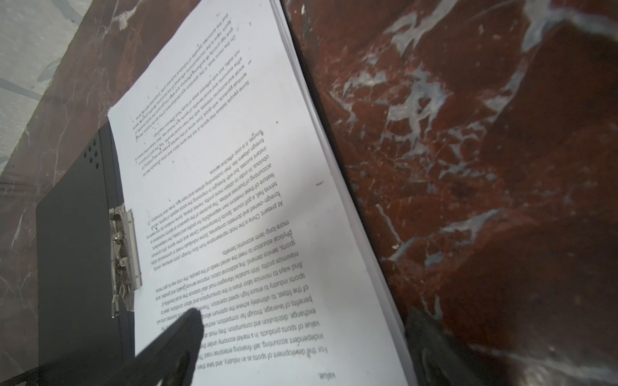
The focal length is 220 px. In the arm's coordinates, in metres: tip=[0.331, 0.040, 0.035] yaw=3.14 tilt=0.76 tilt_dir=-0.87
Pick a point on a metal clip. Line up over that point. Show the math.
Metal clip: at (125, 261)
Spot straight below the gripper: (321, 300)
Gap right in the picture ≈ -0.210 m
Gap up in the picture ≈ 0.000 m
Picture right, in the arm's axes = (cos(yaw), sin(yaw)) = (cos(3.14), sin(3.14)) = (-1.000, 0.002)
Picture up, in the arm's axes = (-sin(yaw), cos(yaw)) = (-0.002, -1.000)
Move = gap right * picture right + gap up * picture up = -0.210 * (-1.000, 0.002) + 0.000 * (-0.002, -1.000) = (0.210, 0.000) m
New position = tip + move = (0.331, 0.040) + (0.210, 0.000) = (0.541, 0.040) m
Distance to move = sqrt(0.210^2 + 0.000^2) = 0.210 m
Lined up before the move (within 0.02 m)? 0.210 >= 0.02, so no
